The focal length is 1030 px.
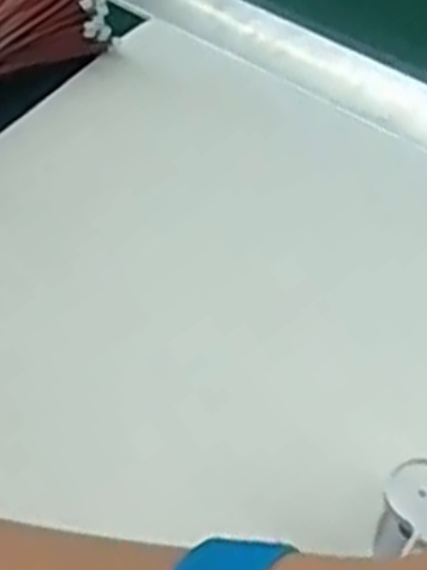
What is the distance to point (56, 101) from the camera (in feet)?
1.59

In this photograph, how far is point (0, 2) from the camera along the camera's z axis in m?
0.47

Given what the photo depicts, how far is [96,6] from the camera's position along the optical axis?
47.4 cm

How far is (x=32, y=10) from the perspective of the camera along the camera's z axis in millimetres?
465

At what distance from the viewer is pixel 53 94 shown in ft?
1.60

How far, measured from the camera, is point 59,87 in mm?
490

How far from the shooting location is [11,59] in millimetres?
470

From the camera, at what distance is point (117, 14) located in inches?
19.59
